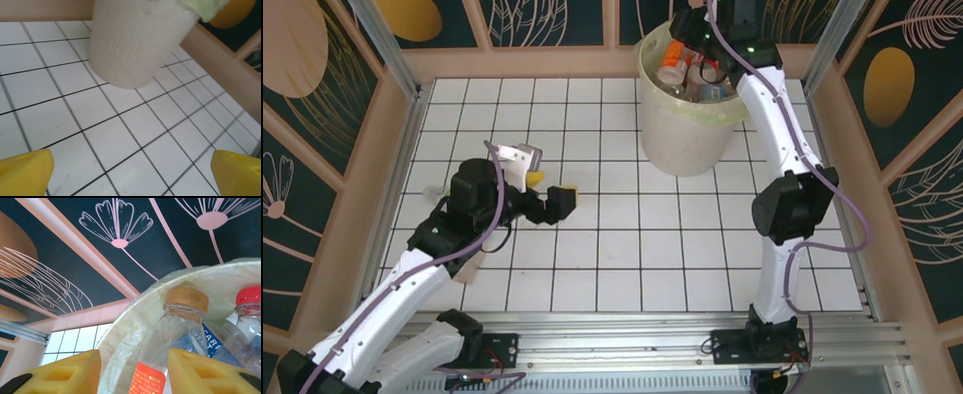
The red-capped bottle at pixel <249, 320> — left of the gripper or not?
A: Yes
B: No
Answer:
B: No
